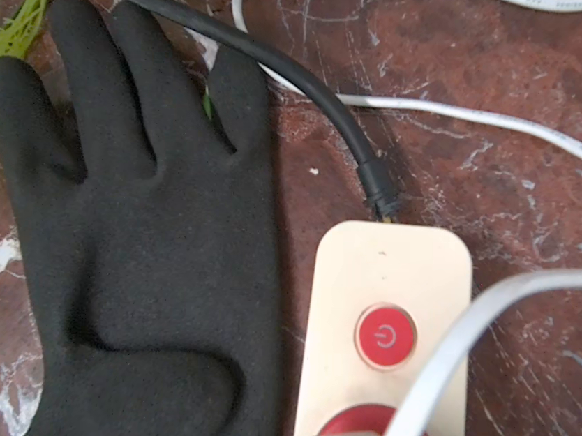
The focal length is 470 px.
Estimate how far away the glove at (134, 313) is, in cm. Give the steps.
True span ~ 8.7 cm
Opposite edges: (34, 315), (281, 312)
Span in the image = sqrt((281 - 34)**2 + (315 - 312)**2) = 247 px
Depth = focal length * true span / span in the image = 470 * 8.7 / 247 = 16.6 cm
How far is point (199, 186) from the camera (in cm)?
16.7
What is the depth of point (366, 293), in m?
0.14
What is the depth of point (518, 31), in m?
0.18
